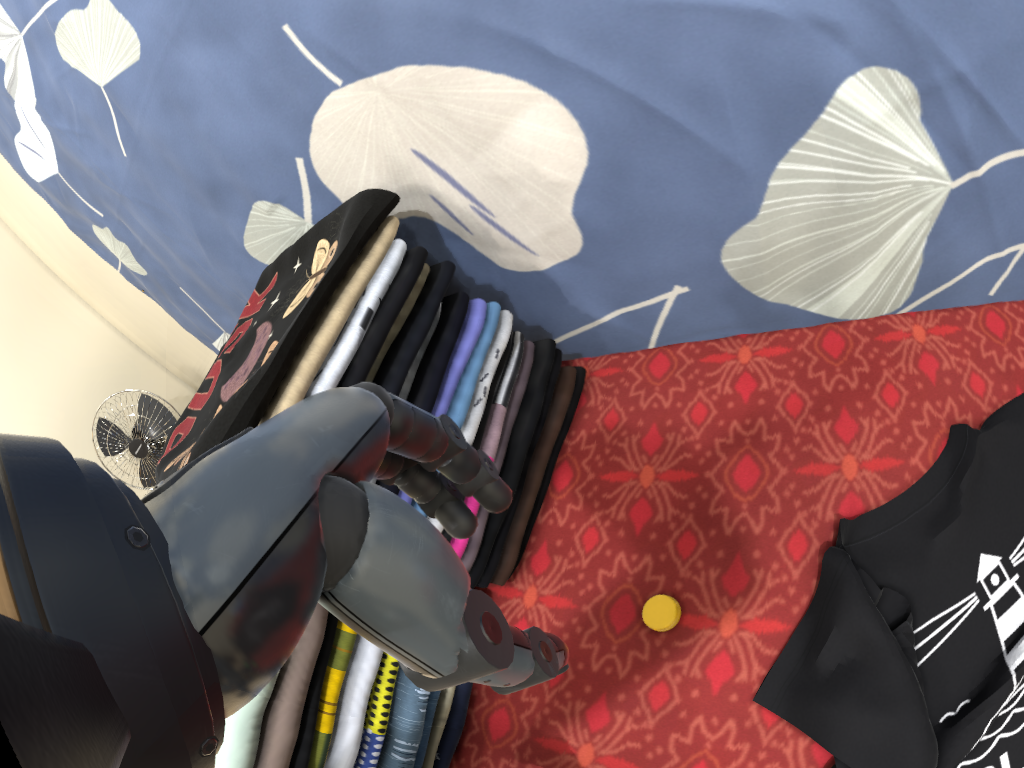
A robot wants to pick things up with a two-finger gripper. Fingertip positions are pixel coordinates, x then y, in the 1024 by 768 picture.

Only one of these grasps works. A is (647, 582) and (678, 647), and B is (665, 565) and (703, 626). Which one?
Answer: A

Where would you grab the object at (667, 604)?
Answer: [[648, 640], [677, 586]]

